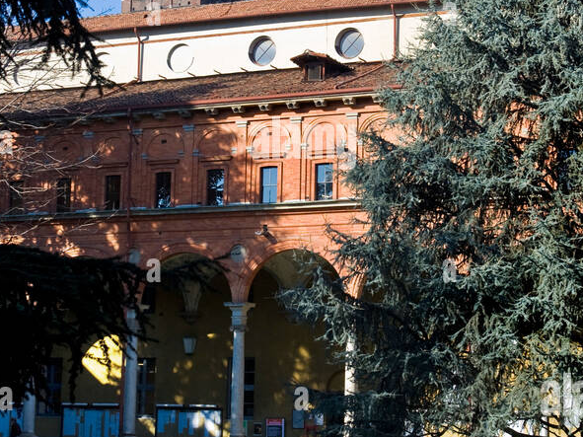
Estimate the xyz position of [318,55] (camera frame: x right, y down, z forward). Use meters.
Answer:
(0.75, -4.58, 34.83)

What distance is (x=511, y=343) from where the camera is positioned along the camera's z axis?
21554mm

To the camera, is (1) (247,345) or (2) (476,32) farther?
(1) (247,345)

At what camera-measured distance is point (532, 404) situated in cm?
2134

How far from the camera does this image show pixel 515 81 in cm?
2356

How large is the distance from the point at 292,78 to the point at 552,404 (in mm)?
16850

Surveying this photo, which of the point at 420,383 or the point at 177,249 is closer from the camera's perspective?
the point at 420,383

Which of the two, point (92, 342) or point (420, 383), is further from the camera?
point (420, 383)

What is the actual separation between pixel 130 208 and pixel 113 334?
29.9 m

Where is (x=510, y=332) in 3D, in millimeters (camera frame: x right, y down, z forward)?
(3802, 1985, 21581)

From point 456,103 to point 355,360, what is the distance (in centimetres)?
539

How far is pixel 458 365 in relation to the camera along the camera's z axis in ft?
71.9

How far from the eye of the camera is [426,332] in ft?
74.6

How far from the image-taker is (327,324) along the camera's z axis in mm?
23877

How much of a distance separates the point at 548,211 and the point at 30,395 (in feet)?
59.4

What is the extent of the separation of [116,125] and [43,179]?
11.1 ft

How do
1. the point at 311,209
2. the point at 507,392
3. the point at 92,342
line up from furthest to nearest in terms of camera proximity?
1. the point at 311,209
2. the point at 507,392
3. the point at 92,342

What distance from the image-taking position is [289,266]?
3573cm

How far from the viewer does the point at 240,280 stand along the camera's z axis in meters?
34.1

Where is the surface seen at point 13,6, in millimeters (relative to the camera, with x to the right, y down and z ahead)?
(-1364, -1040, 6084)

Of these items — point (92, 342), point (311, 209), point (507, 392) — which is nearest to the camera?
point (92, 342)

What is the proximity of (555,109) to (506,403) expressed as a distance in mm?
5445

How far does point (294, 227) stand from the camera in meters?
33.9
